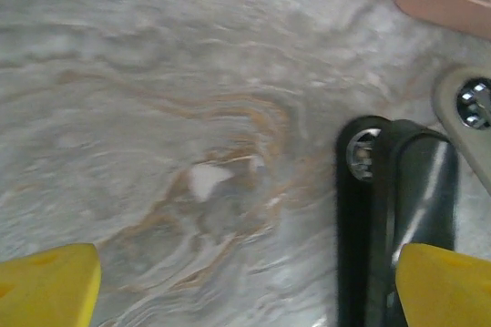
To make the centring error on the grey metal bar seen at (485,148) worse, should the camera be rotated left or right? left
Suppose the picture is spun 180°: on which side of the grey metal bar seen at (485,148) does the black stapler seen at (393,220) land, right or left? right
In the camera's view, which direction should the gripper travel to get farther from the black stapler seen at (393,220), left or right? left
